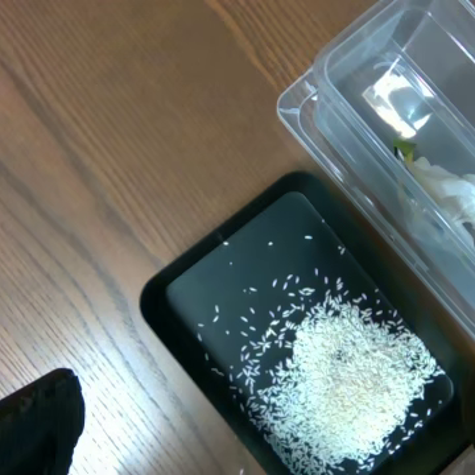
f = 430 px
(1) Does reaching the black tray at [290, 236] mean moving the hand left or right? Reply in plain English.
Solution: For the black tray at [290, 236], it's right.
(2) At what distance from the camera does the black tray at [290, 236] appear? Give it in cm. No need to be exact. Reply in plain English.
Solution: That's 40 cm.
